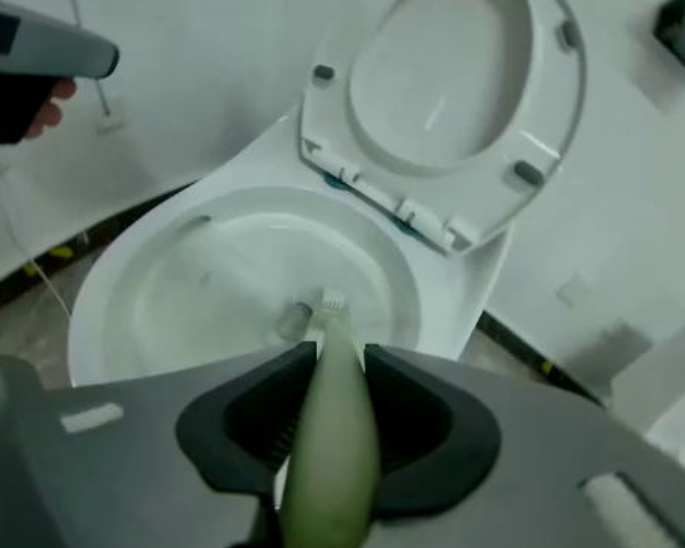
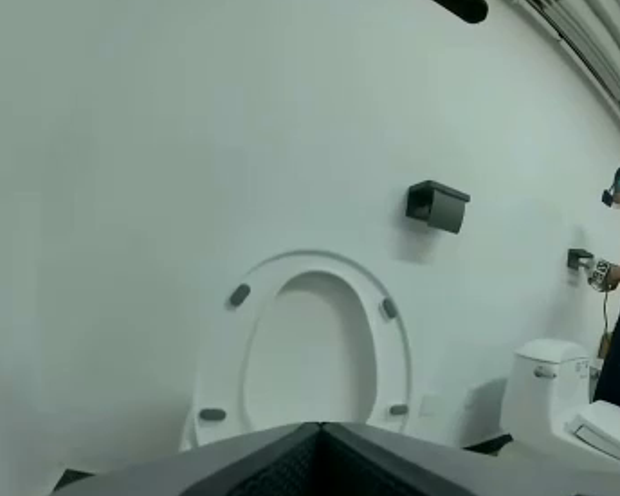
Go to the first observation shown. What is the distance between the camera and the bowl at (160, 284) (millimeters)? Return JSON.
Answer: {"answer_mm": 248}
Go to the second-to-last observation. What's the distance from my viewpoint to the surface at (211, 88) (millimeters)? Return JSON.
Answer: {"answer_mm": 498}
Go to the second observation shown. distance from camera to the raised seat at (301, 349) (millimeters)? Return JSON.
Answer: {"answer_mm": 422}
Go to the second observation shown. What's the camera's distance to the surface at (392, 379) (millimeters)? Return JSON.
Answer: {"answer_mm": 418}
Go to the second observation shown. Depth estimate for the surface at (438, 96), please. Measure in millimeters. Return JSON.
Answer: {"answer_mm": 903}
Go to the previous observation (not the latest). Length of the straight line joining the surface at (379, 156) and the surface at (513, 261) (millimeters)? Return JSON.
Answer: {"answer_mm": 548}
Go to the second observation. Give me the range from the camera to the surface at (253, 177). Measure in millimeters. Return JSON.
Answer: {"answer_mm": 721}
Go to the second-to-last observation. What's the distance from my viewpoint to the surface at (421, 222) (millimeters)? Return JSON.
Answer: {"answer_mm": 288}
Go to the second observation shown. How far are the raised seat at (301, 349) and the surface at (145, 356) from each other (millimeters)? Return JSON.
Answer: {"answer_mm": 477}
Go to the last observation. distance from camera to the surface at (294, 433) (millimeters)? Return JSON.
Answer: {"answer_mm": 88}
